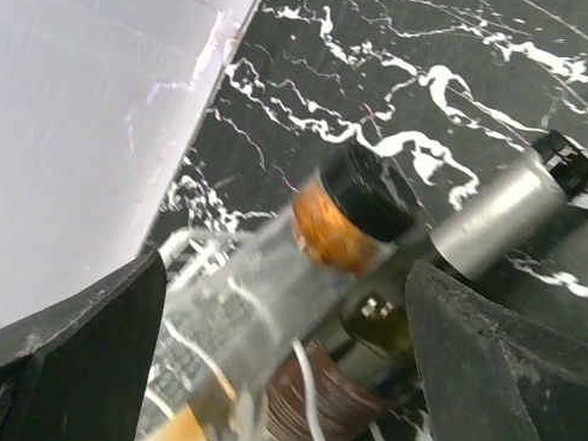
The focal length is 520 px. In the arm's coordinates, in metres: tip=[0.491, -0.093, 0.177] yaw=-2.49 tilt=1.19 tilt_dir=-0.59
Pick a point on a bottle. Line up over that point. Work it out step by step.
Bottle: at (357, 345)
Spot straight below the gripper: (477, 289)
Offset right in the picture ≈ -0.031 m
Offset up in the picture ≈ -0.026 m
Picture right, in the arm's axes = (cos(yaw), sin(yaw)) = (cos(-2.49), sin(-2.49)) = (-0.795, -0.606)
Picture up, in the arm's axes = (-sin(yaw), cos(yaw)) = (0.606, -0.795)
Move = offset right × picture right + offset up × picture up = -0.031 × (-0.795, -0.606) + (-0.026) × (0.606, -0.795) = (0.009, 0.039) m
Target = tip + move = (0.491, -0.093) + (0.009, 0.039) = (0.500, -0.054) m
Distance to move = √(0.009² + 0.039²) = 0.040 m
Already lined up (within 0.02 m)? 0.040 ≥ 0.02, so no
